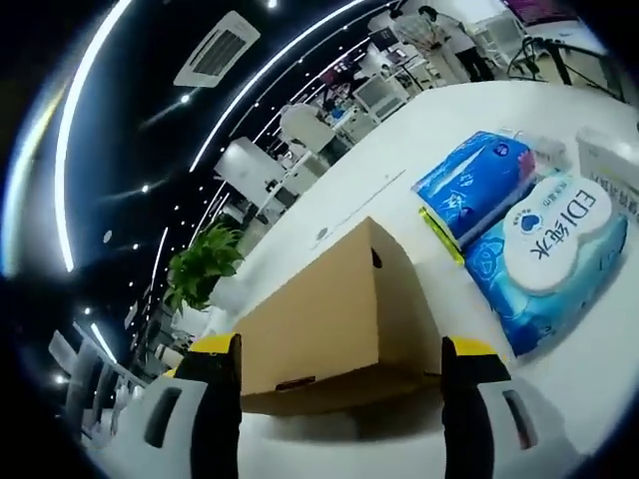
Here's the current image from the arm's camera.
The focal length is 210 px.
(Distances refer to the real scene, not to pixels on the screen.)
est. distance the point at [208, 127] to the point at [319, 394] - 4.47m
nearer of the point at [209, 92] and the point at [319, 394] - the point at [319, 394]
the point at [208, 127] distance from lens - 3.03m
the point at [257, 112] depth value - 4.60m
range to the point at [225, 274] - 0.64m
